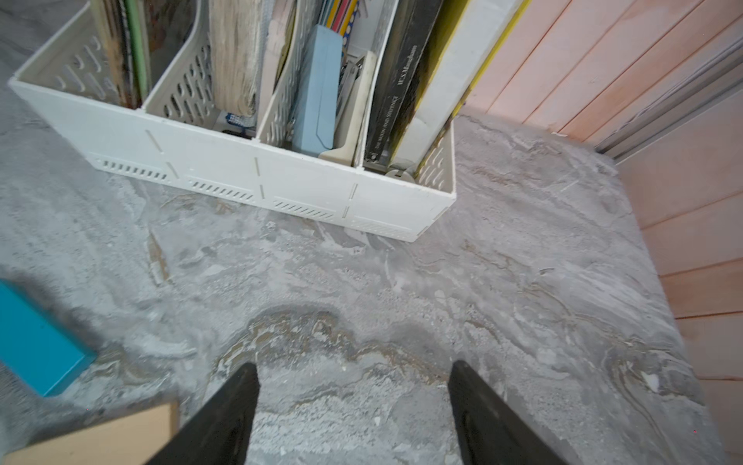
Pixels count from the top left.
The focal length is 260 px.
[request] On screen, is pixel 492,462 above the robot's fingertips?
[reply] no
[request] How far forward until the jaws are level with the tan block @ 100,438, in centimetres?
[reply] about 3.2 centimetres
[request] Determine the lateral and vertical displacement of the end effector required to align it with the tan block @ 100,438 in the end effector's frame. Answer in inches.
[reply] 6.7 inches to the left; 4.1 inches down
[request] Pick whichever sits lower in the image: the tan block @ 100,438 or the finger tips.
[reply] the tan block @ 100,438
